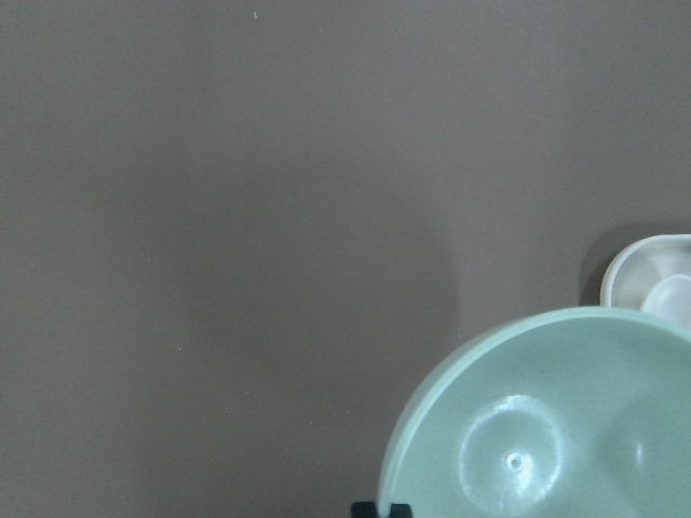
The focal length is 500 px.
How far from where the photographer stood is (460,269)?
11.18 inches

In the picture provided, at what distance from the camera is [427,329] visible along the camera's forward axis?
284mm

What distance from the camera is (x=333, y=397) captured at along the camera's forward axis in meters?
0.282

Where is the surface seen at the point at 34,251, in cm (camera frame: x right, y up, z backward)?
(-16.7, 0.5, -26.8)

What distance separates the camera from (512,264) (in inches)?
11.26

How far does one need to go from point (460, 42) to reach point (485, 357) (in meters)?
0.180

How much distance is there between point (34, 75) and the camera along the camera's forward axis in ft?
0.867

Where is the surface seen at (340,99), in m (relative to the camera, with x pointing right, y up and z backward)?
(-0.003, 0.089, -0.276)

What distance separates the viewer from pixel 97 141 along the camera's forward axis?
0.878ft

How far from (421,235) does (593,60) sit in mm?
140

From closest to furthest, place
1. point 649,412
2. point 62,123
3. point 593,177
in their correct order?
point 649,412, point 62,123, point 593,177

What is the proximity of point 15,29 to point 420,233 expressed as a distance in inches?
9.51

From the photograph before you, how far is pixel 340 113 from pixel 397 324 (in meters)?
0.121

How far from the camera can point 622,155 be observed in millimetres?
288

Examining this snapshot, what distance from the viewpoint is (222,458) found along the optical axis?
0.914ft

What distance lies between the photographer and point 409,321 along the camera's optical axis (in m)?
0.283

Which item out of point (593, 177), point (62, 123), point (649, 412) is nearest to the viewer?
point (649, 412)

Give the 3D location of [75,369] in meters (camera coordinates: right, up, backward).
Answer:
(-0.147, -0.058, -0.272)

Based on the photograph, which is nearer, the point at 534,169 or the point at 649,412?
the point at 649,412

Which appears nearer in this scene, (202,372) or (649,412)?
(649,412)

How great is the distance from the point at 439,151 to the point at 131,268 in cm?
18.1

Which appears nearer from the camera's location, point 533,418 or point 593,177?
point 533,418

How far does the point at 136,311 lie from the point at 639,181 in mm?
293
